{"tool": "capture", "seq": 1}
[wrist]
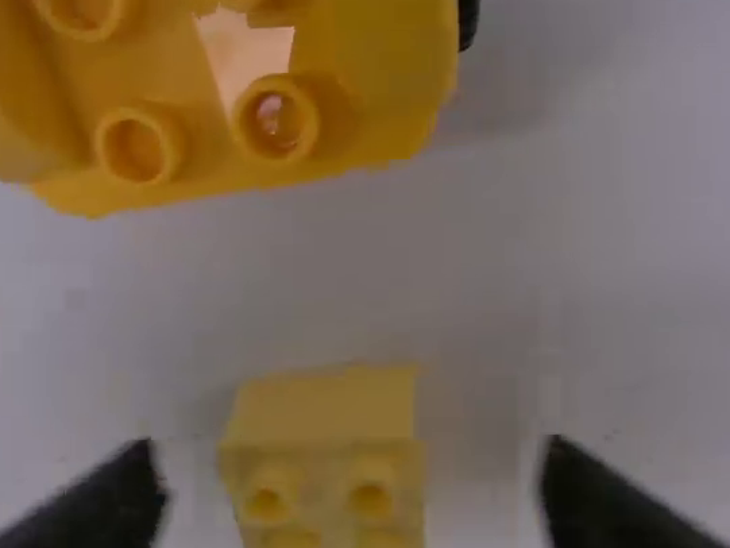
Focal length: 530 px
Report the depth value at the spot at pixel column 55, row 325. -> 9.5 cm.
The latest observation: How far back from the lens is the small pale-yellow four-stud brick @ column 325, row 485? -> 8.1 cm.
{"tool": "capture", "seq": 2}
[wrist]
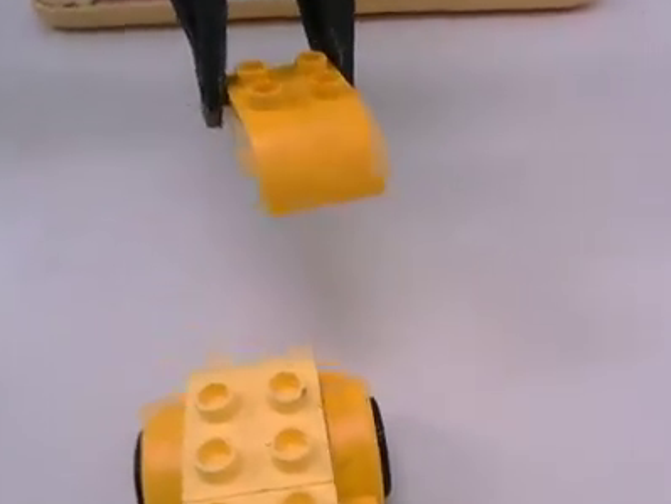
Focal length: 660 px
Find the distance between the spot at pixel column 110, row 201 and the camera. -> 29.5 cm.
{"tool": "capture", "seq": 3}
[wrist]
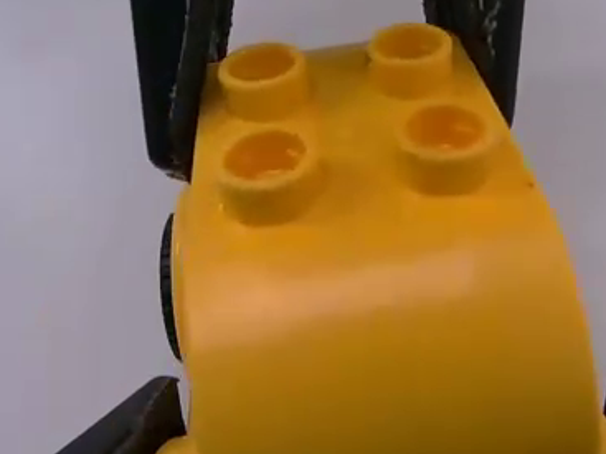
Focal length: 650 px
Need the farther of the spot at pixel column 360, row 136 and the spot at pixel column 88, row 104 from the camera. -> The spot at pixel column 88, row 104.
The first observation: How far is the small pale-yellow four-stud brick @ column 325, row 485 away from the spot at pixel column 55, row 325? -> 5.8 cm.
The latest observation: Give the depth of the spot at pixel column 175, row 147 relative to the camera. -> 7.8 cm.
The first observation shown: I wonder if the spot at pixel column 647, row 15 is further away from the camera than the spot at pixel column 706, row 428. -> No.
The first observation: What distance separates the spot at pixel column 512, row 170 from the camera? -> 8.0 cm.
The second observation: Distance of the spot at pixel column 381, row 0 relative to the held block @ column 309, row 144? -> 30.9 cm.
